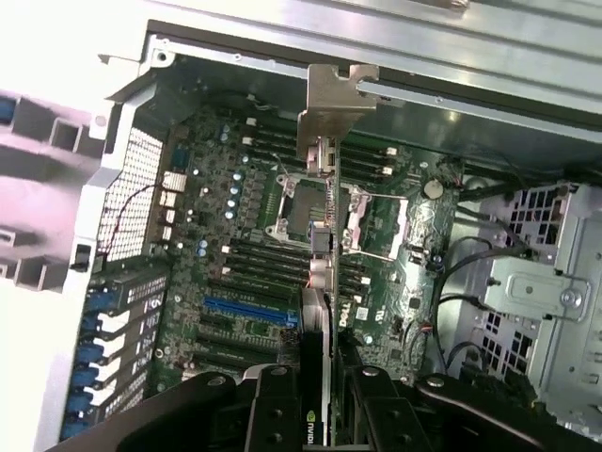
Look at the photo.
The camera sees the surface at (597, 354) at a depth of 12 inches.
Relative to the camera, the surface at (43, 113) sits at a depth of 16 inches.
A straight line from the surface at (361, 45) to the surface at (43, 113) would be 14 inches long.
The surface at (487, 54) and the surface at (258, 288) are 14 inches apart.
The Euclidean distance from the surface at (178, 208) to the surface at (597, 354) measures 16 inches.
